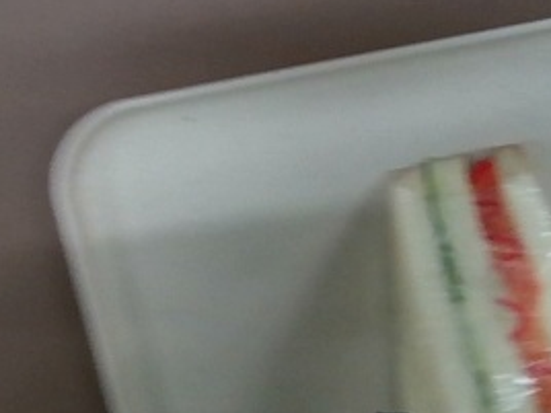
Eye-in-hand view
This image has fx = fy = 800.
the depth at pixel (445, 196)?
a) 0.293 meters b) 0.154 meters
a)
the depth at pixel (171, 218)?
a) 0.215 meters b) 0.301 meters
b)
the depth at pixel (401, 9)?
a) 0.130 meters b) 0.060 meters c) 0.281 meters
c)
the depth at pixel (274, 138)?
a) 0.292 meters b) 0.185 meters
a)
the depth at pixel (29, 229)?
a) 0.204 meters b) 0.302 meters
b)
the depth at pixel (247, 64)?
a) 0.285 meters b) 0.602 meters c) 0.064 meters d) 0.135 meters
a)
